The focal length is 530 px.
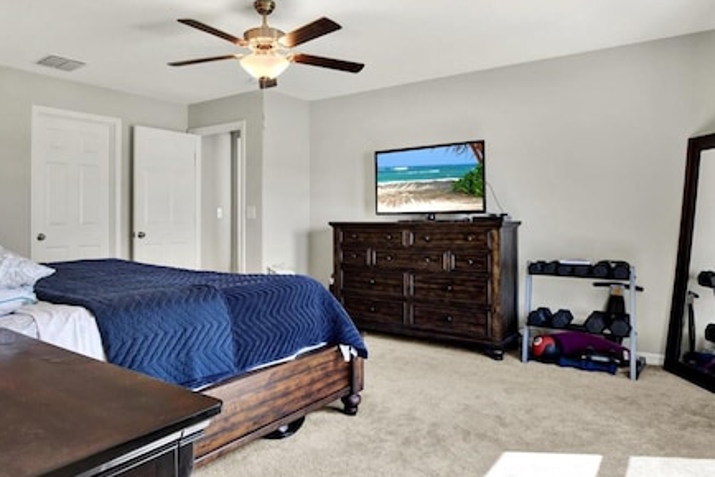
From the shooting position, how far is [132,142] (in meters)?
4.95

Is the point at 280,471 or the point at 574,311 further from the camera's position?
the point at 574,311

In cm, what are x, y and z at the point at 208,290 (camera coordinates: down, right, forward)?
(22, -64, 222)

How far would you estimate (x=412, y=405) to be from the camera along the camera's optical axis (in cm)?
310

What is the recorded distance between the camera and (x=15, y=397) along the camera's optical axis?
91 centimetres

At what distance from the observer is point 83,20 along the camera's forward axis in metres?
3.18

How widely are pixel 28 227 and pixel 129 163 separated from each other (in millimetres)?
1138

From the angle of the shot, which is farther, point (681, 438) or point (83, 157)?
point (83, 157)

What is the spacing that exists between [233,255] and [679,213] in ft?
13.2

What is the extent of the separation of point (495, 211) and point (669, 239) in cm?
126

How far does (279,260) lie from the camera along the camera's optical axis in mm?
5329

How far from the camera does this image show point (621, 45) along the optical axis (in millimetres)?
4168

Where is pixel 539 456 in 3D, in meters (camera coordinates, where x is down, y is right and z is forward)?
(0.96, 0.79, 2.51)

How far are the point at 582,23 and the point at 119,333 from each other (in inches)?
136

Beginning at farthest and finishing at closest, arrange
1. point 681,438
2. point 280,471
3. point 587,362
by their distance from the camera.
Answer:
point 587,362 > point 681,438 > point 280,471

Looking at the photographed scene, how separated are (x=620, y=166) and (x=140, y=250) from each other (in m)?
4.20

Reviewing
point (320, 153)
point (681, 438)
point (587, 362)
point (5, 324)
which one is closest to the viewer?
point (5, 324)

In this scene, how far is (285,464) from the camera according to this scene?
90.4 inches

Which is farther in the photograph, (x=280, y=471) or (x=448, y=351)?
(x=448, y=351)

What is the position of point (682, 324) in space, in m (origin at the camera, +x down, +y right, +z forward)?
(0.59, 2.21, 3.98)

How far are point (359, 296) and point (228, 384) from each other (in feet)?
8.82

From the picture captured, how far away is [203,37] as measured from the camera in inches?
140

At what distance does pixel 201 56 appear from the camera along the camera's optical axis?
3.99 m
